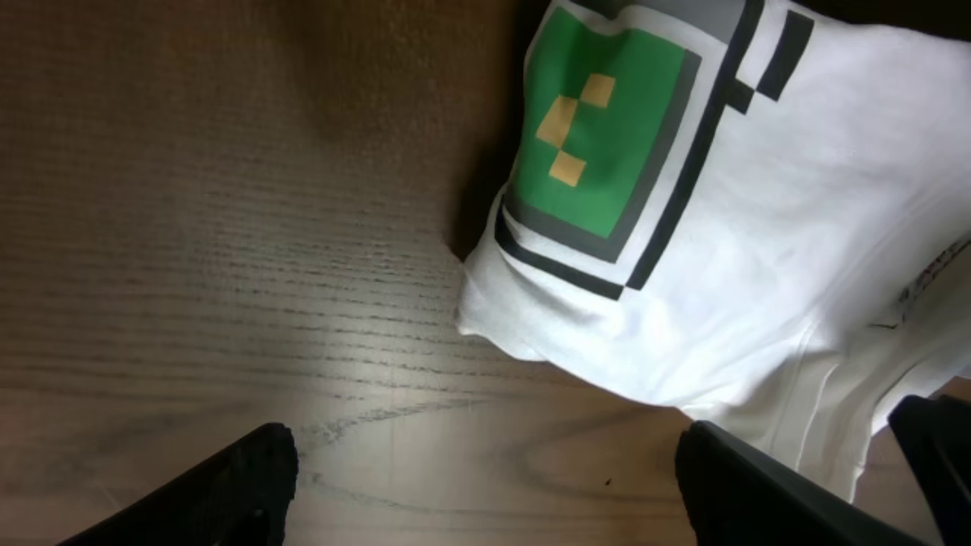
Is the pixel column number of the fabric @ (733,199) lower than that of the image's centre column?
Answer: no
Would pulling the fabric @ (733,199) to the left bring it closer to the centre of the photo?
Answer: yes
